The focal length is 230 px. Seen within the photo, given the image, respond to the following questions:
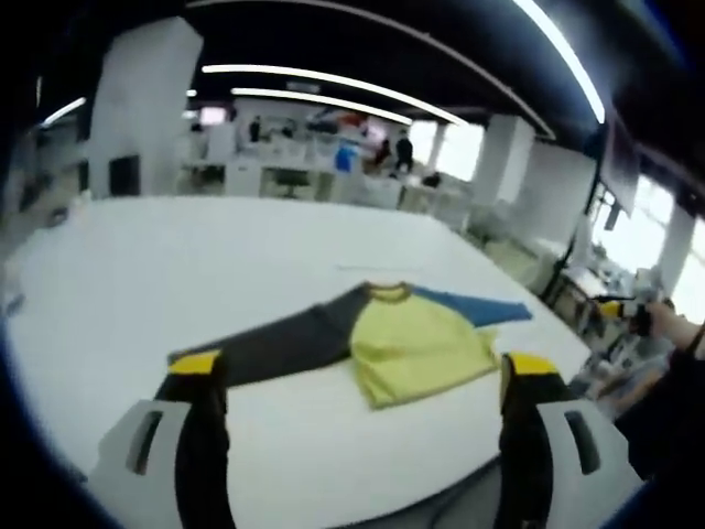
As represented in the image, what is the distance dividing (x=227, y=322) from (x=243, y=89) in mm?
6524

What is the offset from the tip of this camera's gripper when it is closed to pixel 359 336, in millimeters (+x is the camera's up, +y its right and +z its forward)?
(-100, -2, 304)

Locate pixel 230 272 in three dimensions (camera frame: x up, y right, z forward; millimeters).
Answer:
(-37, -317, 504)

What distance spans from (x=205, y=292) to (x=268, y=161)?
6.839 ft

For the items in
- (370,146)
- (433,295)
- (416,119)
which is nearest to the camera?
(433,295)

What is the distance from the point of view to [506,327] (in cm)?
54.4

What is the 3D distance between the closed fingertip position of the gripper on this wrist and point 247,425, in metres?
0.251

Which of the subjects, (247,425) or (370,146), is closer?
(247,425)

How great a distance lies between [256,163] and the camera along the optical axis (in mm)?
2028

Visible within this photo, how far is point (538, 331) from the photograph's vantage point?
54.8 cm

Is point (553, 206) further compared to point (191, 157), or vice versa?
point (553, 206)

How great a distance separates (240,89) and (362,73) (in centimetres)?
317.8

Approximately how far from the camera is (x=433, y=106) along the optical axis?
4624 millimetres

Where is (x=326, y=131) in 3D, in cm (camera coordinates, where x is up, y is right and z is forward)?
(339.8, -95.5, 564.8)

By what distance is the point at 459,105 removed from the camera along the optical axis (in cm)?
415.2

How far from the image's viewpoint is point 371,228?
983 mm

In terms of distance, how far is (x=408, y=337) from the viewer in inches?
17.86

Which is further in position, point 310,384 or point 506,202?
point 506,202

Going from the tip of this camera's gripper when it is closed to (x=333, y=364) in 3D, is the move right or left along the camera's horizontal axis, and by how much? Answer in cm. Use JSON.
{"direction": "left", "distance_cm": 4.6}

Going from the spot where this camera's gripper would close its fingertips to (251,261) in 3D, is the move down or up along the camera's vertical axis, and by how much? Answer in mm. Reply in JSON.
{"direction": "up", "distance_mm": 39}

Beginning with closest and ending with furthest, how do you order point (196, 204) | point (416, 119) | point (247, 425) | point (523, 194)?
point (247, 425) < point (196, 204) < point (523, 194) < point (416, 119)

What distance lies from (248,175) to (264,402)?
227.7 cm

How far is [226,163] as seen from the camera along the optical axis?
6.220ft

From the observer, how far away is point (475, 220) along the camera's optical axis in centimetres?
329.4

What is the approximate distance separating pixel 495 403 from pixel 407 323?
0.262 m

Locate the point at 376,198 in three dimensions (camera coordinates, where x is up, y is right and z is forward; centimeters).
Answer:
(65.5, 15.9, 256.5)

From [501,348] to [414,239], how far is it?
607 mm
